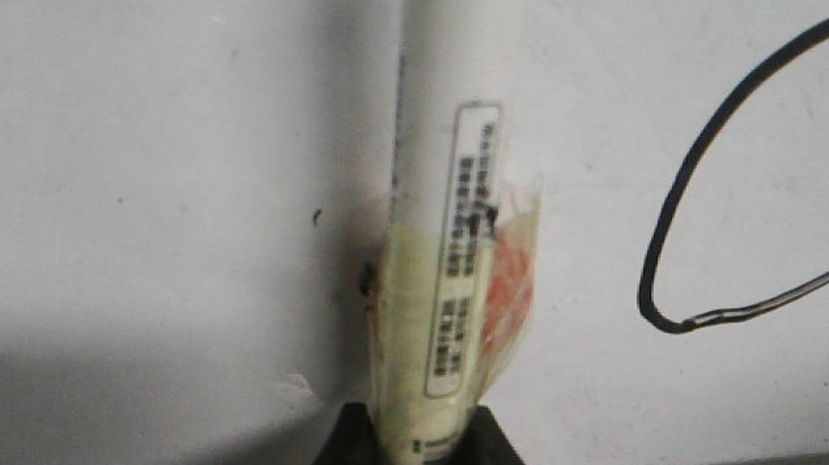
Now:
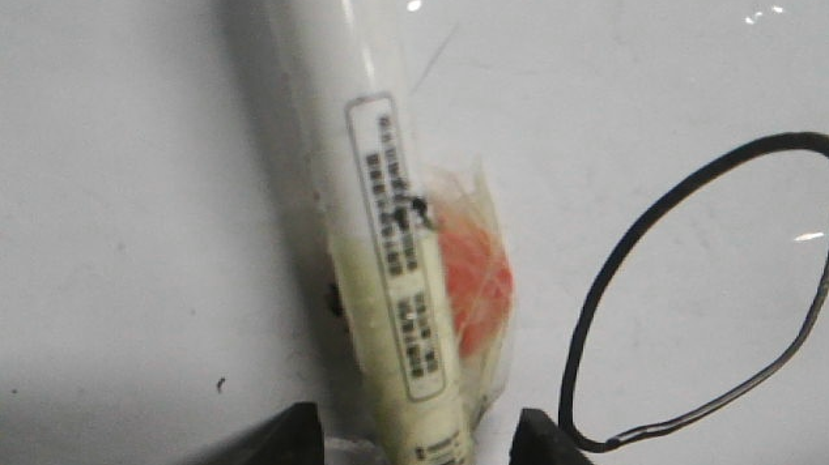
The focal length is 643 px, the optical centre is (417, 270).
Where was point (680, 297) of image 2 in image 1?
[774, 172]
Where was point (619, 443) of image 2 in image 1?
[694, 325]
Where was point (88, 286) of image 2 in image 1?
[199, 101]
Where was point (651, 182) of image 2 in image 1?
[763, 39]
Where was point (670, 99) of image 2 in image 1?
out of view
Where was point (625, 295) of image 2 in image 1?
[720, 165]
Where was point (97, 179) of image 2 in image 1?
out of view
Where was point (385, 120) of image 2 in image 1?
moved
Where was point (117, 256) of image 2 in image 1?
[229, 71]
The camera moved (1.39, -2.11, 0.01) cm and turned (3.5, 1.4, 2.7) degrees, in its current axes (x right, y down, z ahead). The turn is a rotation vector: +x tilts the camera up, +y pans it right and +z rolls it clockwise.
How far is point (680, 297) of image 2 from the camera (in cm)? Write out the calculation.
In image 1: (774, 172)
Lens distortion: small
Corrected for the turn = (774, 172) rotated by (-3.5, -1.4, -2.7) degrees = (747, 197)
Shift in y = 197 - 297 = -100 px
Pixels from centre = 197 - 270 = -73 px
Depth = (focal length * move down - pixels from centre * move ahead) / shift = (643 * (-2.11) - (-73) * 0.01) / (-100) = (-1356.73 - (-0.73)) / (-100) = -1356 / (-100) = 13.6 cm
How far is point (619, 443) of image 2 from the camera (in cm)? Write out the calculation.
In image 1: (694, 325)
Lens distortion: small
Corrected for the turn = (694, 325) rotated by (-3.5, -1.4, -2.7) degrees = (680, 351)
Shift in y = 351 - 443 = -92 px
Pixels from centre = 351 - 270 = 81 px
Depth = (focal length * move down - pixels from centre * move ahead) / shift = (643 * (-2.11) - 81 * 0.01) / (-92) = (-1356.73 - 0.81) / (-92) = -1357.54 / (-92) = 14.8 cm
